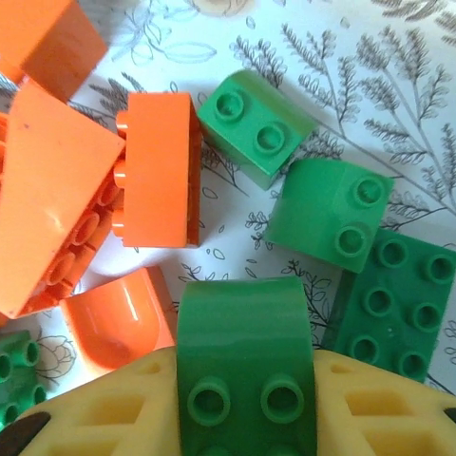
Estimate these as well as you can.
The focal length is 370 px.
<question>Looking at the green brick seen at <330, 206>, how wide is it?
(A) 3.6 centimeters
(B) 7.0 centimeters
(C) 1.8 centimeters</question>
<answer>A</answer>
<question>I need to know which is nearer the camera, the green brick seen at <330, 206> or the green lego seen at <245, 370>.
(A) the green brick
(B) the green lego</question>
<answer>B</answer>
